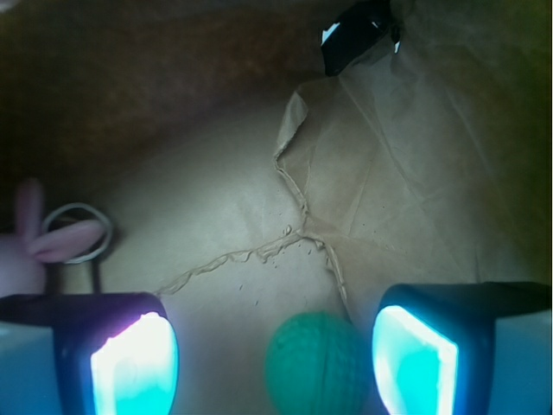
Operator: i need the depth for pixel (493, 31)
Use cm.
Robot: The depth is 8.0 centimeters.
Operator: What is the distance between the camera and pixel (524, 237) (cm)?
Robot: 10.5 centimeters, roughly.
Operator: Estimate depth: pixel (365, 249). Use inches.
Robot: Roughly 5.3 inches.
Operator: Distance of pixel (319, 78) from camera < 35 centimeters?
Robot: yes
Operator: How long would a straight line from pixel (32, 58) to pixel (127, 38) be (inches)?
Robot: Looks like 1.4 inches.
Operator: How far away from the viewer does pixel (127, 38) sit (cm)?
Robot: Pixel (127, 38) sits about 10.5 centimeters away.
